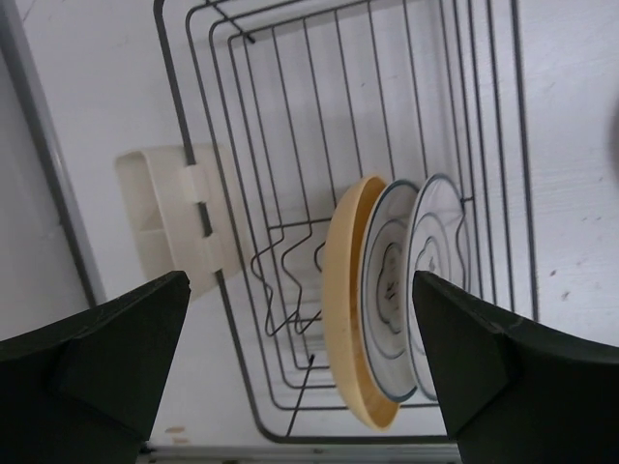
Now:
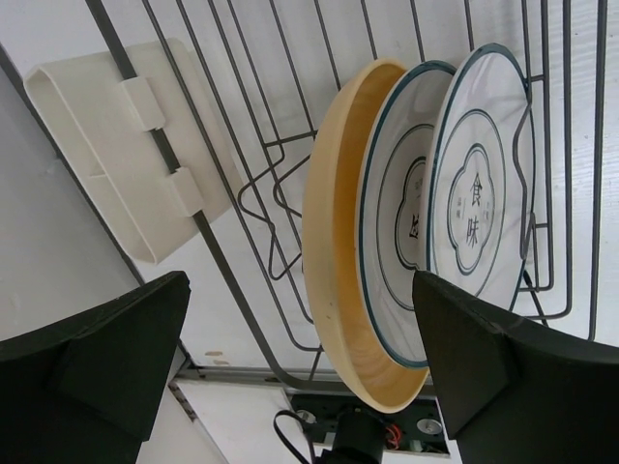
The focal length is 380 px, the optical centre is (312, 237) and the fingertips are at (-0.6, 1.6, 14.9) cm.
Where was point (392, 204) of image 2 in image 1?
[375, 273]
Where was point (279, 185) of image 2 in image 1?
[283, 258]
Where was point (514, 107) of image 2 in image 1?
[454, 216]
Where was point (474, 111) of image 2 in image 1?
[429, 214]
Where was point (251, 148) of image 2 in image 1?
[259, 229]
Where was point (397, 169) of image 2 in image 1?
[378, 248]
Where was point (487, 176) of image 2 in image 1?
[438, 260]
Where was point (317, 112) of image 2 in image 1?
[313, 208]
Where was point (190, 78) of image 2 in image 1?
[227, 171]
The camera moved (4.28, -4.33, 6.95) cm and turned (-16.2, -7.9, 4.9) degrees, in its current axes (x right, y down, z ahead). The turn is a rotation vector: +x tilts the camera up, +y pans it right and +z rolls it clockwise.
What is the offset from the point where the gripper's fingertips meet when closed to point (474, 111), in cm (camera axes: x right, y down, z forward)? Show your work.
Match in image 1: (429, 214)
Lens distortion: small
Without the rotation = (429, 214) rotated by (16.2, 7.9, -4.9) degrees = (492, 83)
Disparity in y = 83 - 111 = -28 px
Pixels from centre = 83 - 237 = -154 px
Depth = (focal length · move down - pixels from centre · move ahead) / disparity = (380 · (-4.33) - (-154) · 6.95) / (-28) = (-1645.4 - (-1070.3)) / (-28) = -575.1 / (-28) = 20.5 cm
Right of the camera = (x - centre x) · depth / focal length = (474 - 312) · 20.5 / 380 = 8.7 cm
Down from the camera = (y - centre y) · depth / focal length = (111 - 237) · 20.5 / 380 = -6.8 cm
From the fingertips = (right, down, depth) - fingertips = (8.7, -6.8, 20.5) - (-0.6, 1.6, 14.9) = (9.3, -8.4, 5.6) cm
If I closed now, would that point be between the fingertips? no
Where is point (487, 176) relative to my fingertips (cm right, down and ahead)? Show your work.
Match in image 1: (438, 260)
Lens distortion: small
Without the rotation = (438, 260) rotated by (16.2, 7.9, -4.9) degrees = (501, 135)
Disparity in y = 135 - 176 = -41 px
Pixels from centre = 135 - 237 = -102 px
Depth = (focal length · move down - pixels from centre · move ahead) / disparity = (380 · (-4.33) - (-102) · 6.95) / (-41) = (-1645.4 - (-708.9)) / (-41) = -936.5 / (-41) = 22.8 cm
Right of the camera = (x - centre x) · depth / focal length = (487 - 312) · 22.8 / 380 = 10.5 cm
Down from the camera = (y - centre y) · depth / focal length = (176 - 237) · 22.8 / 380 = -3.7 cm
From the fingertips = (right, down, depth) - fingertips = (10.5, -3.7, 22.8) - (-0.6, 1.6, 14.9) = (11.1, -5.3, 7.9) cm
If I closed now, would that point be between the fingertips? no
